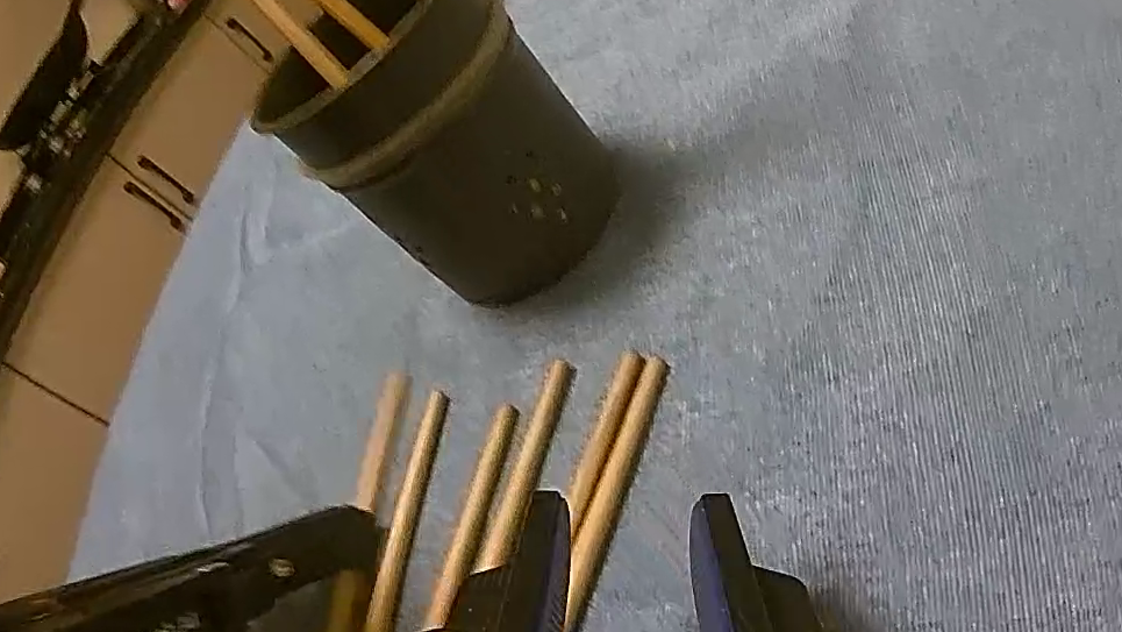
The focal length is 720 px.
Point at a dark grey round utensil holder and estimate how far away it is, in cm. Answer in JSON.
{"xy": [451, 135], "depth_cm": 18.4}
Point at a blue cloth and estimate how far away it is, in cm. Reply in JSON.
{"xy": [1065, 235], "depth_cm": 15.3}
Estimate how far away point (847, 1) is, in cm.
23.5
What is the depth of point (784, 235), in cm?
19.7
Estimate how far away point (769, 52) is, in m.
0.24
